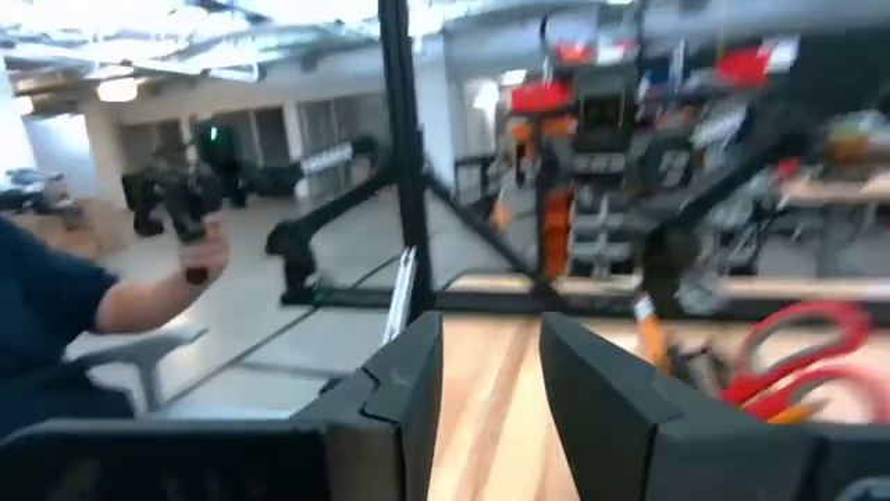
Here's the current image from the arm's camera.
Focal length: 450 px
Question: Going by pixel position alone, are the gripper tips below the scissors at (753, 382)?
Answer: no

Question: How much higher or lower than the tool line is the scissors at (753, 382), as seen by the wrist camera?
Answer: down by 4.5 in

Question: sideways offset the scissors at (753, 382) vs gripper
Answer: right by 7.0 in

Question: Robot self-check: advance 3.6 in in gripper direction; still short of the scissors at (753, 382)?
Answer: yes

